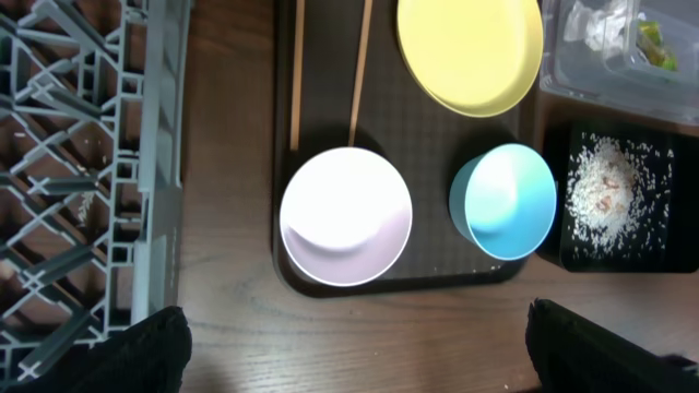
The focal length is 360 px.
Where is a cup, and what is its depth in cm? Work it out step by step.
Position in the image: (504, 186)
Edges: (473, 242), (539, 156)
Span in pixels = √((539 - 473)² + (242 - 156)²) = 108 px
Actual span ≈ 11.4 cm
Depth = focal length · actual span / span in pixels = 360 · 11.4 / 108 = 38.0 cm
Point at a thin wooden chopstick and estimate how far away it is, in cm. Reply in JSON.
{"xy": [353, 116], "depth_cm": 35.1}
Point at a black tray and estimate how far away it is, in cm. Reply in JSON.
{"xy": [426, 138], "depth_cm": 38.0}
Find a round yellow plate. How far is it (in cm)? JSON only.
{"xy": [472, 39], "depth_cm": 39.2}
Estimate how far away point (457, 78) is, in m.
0.387
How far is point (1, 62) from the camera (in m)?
0.250
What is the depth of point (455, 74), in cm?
38.7
